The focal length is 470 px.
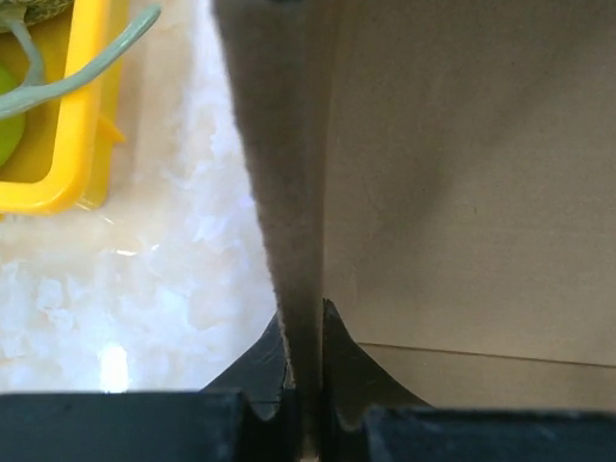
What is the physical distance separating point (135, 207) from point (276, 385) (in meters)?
0.19

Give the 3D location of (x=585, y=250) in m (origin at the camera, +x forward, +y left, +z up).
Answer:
(0.162, -0.097, -0.007)

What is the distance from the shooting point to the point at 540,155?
14.4cm

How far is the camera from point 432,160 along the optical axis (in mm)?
149

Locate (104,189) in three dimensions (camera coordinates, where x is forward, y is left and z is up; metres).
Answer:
(0.245, 0.107, 0.022)

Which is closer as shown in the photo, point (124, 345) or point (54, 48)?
point (124, 345)

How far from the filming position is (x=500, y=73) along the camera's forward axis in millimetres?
132

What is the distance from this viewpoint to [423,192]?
0.509ft

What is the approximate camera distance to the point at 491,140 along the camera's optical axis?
0.14 metres

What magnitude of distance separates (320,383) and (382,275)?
3.69 inches

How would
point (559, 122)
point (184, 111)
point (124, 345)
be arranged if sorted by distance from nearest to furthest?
point (559, 122)
point (124, 345)
point (184, 111)

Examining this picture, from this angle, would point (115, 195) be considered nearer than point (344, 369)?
No

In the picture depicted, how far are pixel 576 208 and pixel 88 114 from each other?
19.0cm

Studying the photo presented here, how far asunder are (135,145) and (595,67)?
0.705 ft

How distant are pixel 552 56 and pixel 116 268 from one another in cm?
21.4

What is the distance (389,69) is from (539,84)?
4.2cm

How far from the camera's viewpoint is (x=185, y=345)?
0.772 ft

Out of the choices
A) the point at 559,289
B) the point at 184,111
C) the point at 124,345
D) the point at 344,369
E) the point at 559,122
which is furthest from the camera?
the point at 184,111

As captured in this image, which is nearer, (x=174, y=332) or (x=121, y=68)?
(x=174, y=332)

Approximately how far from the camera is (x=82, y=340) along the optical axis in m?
0.24

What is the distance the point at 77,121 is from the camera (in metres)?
0.19

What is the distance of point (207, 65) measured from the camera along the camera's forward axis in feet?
0.87

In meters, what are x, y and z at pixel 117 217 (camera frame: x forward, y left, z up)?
(0.248, 0.102, 0.007)
